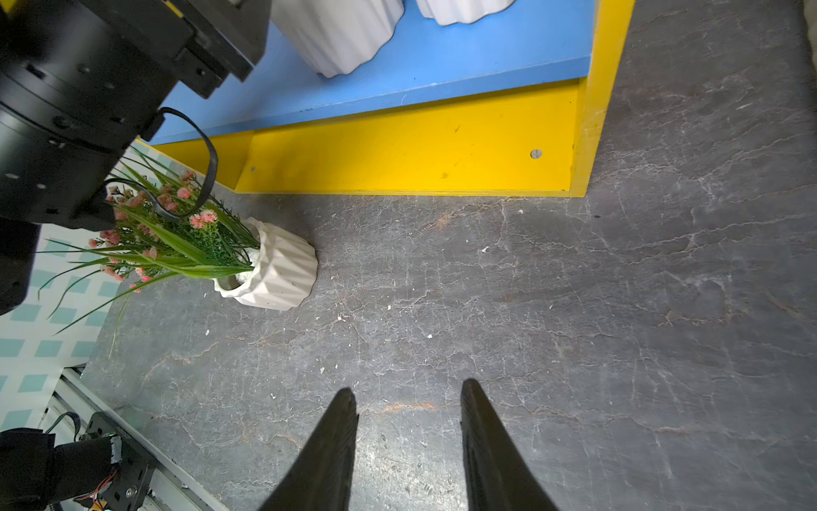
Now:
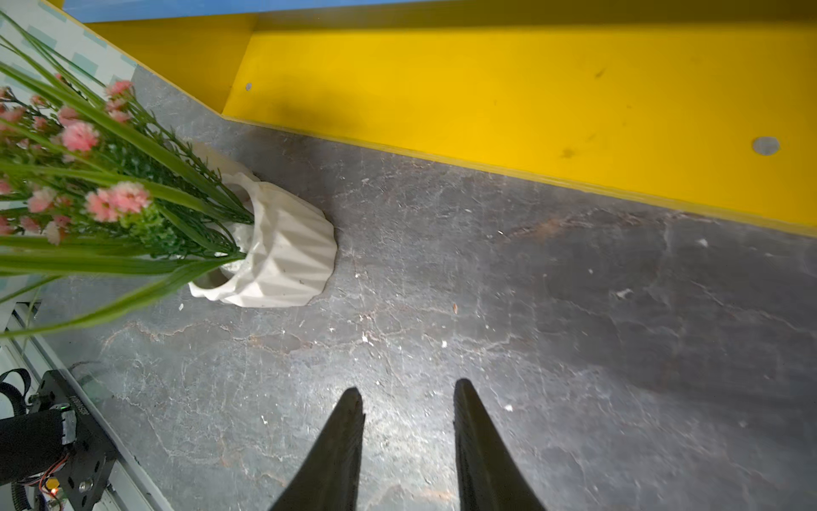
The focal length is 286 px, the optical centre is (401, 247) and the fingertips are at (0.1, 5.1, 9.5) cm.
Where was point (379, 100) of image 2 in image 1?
[337, 163]
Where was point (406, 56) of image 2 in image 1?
[352, 135]
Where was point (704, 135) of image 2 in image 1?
[510, 153]
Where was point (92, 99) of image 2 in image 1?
[176, 185]
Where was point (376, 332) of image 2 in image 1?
[347, 311]
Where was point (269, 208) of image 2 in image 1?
[269, 235]
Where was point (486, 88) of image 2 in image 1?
[399, 147]
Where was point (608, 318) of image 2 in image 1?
[478, 266]
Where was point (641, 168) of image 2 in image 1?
[483, 177]
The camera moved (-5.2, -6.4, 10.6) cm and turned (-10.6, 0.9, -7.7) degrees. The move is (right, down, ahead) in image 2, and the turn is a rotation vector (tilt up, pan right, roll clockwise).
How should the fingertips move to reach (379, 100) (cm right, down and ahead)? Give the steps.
Match in image 1: (337, 163)
Lens distortion: small
Without the rotation = (337, 163) rotated by (10.6, -0.9, 7.7) degrees = (344, 92)
Parallax in x = 344 - 379 = -35 px
Pixels from centre = 344 - 401 = -57 px
Depth = (focal length · move right - pixels from centre · move ahead) / parallax = (286 · (-5.2) - (-57) · 10.6) / (-35) = (-1487.2 - (-604.2)) / (-35) = -883 / (-35) = 25.2 cm
Right of the camera ≈ -2.0 cm
Down from the camera ≈ -12.1 cm
Offset = (right, down, depth) - fingertips = (-2.0, -12.1, 25.2) - (0.1, 5.1, 9.5) = (-2.1, -17.2, 15.7) cm
Between the fingers? no
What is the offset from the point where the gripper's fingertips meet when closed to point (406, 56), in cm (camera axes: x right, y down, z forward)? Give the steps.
Match in image 1: (352, 135)
Lens distortion: small
Without the rotation = (352, 135) rotated by (10.6, -0.9, 7.7) degrees = (363, 61)
Parallax in x = 363 - 406 = -43 px
Pixels from centre = 363 - 401 = -38 px
Depth = (focal length · move right - pixels from centre · move ahead) / parallax = (286 · (-5.2) - (-38) · 10.6) / (-43) = (-1487.2 - (-402.8)) / (-43) = -1084.4 / (-43) = 25.2 cm
Right of the camera ≈ 0.4 cm
Down from the camera ≈ -15.6 cm
Offset = (right, down, depth) - fingertips = (0.4, -15.6, 25.2) - (0.1, 5.1, 9.5) = (0.3, -20.7, 15.7) cm
Between the fingers? no
